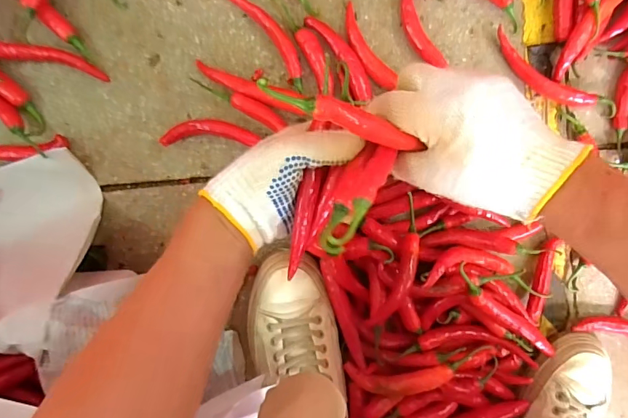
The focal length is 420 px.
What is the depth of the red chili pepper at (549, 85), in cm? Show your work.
Opposite edges: (497, 31), (597, 103)
Physical size ≈ 14.8 cm
Apparent size = √((597 - 497)² + (103 - 31)²) = 123 px
Distance from the camera = focal length · physical size / apparent size = 420 · 14.8 / 123 = 50.5 cm
